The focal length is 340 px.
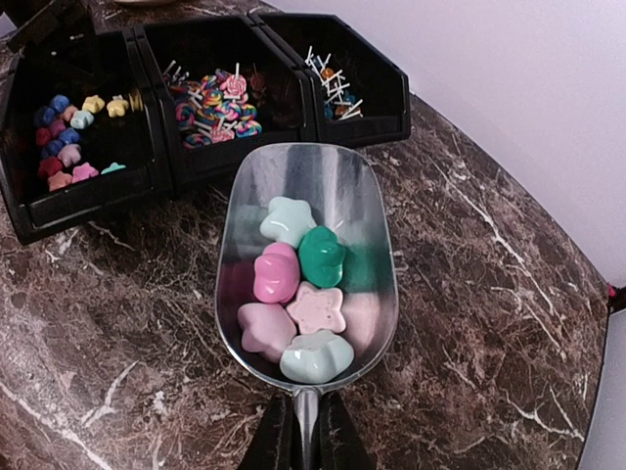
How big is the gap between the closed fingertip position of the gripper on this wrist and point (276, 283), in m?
0.043

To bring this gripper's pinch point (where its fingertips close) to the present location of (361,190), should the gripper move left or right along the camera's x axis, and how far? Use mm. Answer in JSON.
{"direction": "right", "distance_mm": 23}

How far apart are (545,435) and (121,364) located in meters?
0.450

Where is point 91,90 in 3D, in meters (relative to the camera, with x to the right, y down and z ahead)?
(-0.213, -0.145, 0.268)

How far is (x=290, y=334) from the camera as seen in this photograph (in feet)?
0.351

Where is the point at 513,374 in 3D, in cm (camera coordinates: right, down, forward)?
(23.4, 15.5, 30.2)

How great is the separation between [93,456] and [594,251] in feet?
2.473

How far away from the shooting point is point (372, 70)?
331 millimetres

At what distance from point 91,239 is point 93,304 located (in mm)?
60

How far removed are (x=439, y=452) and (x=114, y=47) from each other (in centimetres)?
48.5

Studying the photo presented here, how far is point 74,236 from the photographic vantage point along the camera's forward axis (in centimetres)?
25.6

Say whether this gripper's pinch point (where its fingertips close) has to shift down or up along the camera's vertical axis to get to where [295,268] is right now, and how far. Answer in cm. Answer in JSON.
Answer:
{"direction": "up", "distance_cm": 4.0}

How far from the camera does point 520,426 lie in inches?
10.80

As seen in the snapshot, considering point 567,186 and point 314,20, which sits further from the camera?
point 567,186

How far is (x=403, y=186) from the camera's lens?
382 mm

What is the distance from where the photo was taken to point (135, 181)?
209 mm

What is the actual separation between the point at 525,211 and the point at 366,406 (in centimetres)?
38.5

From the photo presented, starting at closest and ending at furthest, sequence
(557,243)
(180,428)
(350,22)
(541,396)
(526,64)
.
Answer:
(180,428) < (541,396) < (526,64) < (557,243) < (350,22)

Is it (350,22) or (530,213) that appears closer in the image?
(530,213)

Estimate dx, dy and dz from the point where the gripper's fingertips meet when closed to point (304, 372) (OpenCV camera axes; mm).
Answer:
(0, -11, 0)

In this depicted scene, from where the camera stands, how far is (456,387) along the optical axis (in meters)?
0.282

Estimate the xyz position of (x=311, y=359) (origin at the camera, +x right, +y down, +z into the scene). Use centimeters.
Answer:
(0.2, 3.7, 9.7)

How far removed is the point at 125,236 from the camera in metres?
0.271

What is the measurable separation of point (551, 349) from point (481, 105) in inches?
14.79

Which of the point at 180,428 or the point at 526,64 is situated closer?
the point at 180,428

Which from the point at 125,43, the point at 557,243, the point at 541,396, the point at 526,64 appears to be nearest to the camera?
the point at 125,43

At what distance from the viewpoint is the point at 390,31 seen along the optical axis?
0.471 m
